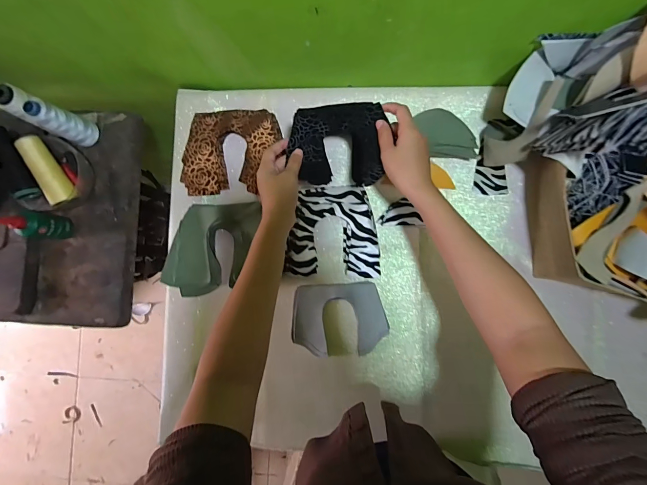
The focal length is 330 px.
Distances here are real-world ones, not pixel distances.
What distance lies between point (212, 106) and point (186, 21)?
15.6cm

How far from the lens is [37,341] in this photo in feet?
4.302

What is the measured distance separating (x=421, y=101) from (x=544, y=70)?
0.556ft

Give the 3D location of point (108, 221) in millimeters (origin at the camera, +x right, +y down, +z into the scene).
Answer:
(-383, -38, 590)

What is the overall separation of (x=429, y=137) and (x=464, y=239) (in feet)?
0.692

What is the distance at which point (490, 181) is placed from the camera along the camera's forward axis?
0.529 metres

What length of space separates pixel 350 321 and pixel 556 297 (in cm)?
32.1

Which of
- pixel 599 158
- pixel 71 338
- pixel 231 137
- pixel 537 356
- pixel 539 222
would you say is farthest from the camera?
pixel 71 338

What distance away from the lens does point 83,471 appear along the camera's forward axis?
1.281 m

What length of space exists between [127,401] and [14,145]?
115.2 cm

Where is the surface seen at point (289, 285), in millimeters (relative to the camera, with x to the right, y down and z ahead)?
(-57, 72, 549)

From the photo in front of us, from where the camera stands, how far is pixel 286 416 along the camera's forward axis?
21.21 inches

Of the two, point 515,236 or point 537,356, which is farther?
point 515,236

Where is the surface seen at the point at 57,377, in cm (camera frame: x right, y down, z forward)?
(-106.2, 54.2, 132.4)

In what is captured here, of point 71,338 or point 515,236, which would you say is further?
point 71,338

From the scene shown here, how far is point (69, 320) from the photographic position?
58.8cm

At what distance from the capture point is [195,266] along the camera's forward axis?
52.2 cm

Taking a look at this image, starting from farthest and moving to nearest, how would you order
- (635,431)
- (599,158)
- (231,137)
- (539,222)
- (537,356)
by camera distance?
(231,137) → (539,222) → (599,158) → (537,356) → (635,431)

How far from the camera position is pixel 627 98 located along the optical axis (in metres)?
0.386

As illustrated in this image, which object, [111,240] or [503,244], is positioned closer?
[503,244]

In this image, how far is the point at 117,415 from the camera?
1.303 meters

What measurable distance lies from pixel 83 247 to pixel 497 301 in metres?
0.667

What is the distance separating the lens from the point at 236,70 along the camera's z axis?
1.775ft
